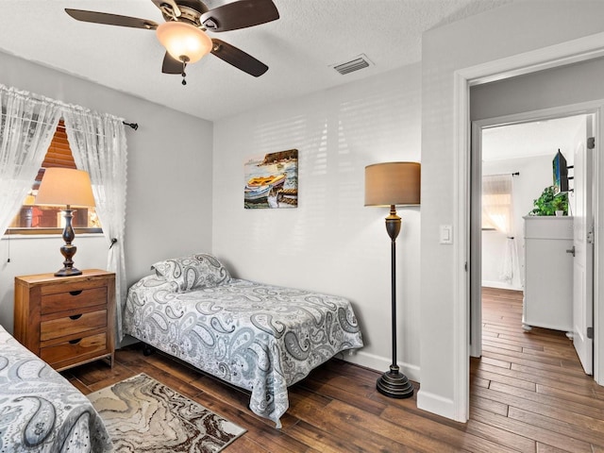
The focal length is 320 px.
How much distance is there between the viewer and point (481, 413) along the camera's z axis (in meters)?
2.06

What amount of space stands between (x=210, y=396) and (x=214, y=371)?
0.56 feet

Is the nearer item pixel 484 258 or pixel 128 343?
pixel 128 343

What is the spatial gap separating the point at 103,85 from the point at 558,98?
12.6 ft

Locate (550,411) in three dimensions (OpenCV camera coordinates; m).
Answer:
(1.61, 1.19, 2.10)

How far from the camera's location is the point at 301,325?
2275mm

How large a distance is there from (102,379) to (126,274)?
3.30 feet

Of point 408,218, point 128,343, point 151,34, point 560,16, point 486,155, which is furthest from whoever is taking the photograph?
point 486,155

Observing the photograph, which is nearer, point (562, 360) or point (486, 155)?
point (562, 360)

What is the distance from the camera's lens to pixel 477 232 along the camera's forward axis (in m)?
3.07

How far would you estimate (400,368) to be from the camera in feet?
8.54

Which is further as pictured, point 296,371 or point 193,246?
point 193,246

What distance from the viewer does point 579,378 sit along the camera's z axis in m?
2.54

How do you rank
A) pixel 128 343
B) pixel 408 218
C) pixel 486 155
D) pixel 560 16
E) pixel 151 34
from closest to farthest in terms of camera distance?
1. pixel 560 16
2. pixel 151 34
3. pixel 408 218
4. pixel 128 343
5. pixel 486 155

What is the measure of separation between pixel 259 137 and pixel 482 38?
88.3 inches

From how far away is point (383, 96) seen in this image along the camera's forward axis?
2.71 m

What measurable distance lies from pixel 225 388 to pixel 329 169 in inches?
79.4

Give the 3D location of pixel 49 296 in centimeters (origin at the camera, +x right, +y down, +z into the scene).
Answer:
(-181, 51, 233)

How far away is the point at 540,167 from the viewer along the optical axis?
228 inches

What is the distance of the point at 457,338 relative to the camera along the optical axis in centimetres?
199

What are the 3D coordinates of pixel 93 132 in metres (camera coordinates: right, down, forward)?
(-1.83, -0.83, 2.86)

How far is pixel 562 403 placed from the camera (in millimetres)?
2188

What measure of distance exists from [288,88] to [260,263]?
1812mm
